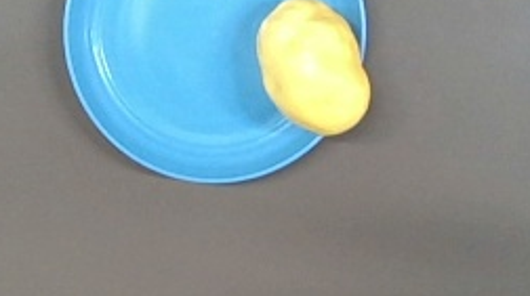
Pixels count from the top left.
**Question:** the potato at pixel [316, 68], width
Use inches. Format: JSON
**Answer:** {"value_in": 2.6}

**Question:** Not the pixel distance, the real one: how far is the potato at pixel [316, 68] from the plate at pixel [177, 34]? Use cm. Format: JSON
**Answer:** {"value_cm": 10.5}

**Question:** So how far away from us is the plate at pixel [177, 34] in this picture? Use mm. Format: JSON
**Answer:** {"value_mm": 553}

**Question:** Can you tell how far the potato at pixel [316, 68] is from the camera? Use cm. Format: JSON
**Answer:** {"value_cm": 50.3}

